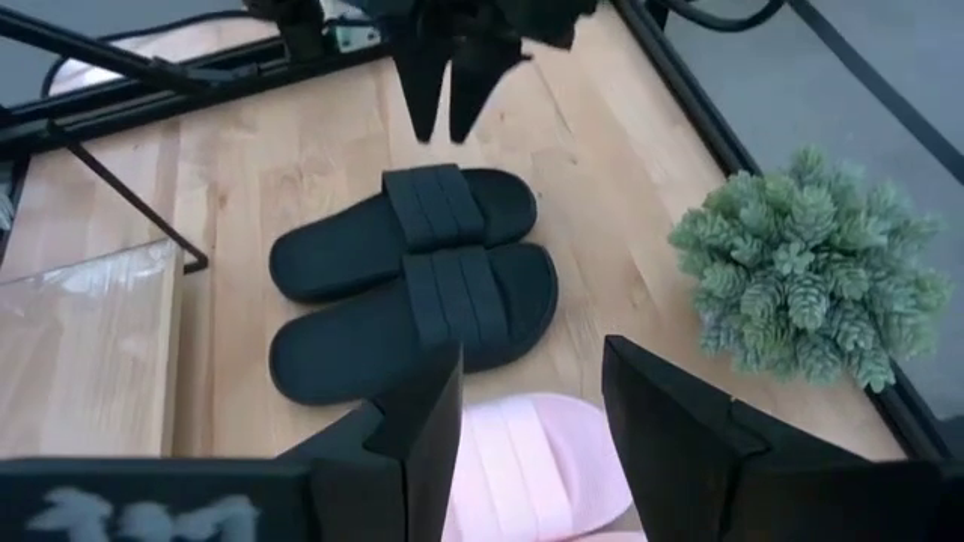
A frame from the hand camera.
Prompt: For a two-finger grasp, how wide is the ribbed strap @ 430,194 in metres? Roughly is fine. Digits only.
Response: 0.07

Prompt: what is distance of the pink strap @ 509,499 to the camera
Report lengths in metres. Roughly is fine. Digits only.
Response: 0.30

Prompt: Estimate, in the real 3D scene, the distance from the ribbed strap @ 430,194 to the pink strap @ 509,499. Report lengths in metres. Roughly is fine. Digits only.
Response: 0.24

